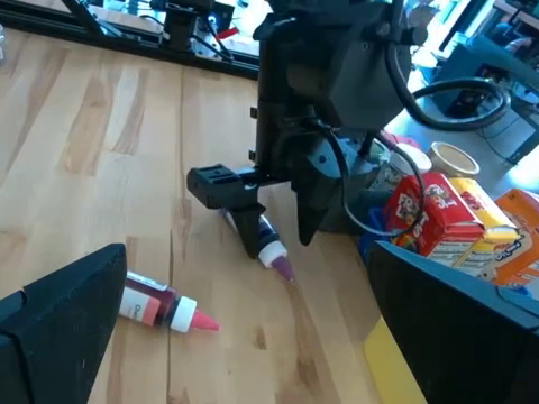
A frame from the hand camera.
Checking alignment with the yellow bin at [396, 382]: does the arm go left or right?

right

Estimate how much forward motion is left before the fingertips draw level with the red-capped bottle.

14.5 cm

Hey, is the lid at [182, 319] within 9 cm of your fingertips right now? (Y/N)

N

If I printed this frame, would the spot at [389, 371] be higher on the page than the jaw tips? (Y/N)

N

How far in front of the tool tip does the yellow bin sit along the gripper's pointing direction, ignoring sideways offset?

13.0 cm

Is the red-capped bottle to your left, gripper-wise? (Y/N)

Y

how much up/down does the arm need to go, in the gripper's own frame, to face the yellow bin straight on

18.6 cm down

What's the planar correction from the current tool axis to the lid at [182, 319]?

4.1 cm left, 13.6 cm down

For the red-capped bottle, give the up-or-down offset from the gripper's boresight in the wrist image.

12.4 cm down

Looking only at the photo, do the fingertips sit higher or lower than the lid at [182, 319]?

higher

